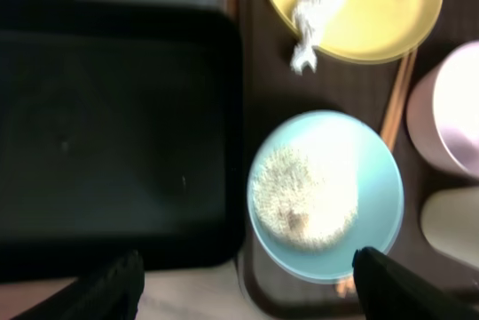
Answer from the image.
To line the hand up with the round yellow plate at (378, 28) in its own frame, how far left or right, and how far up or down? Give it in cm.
right: 12.8 cm, then up: 6.5 cm
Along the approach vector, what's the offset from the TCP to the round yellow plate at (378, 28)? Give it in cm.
23.6 cm
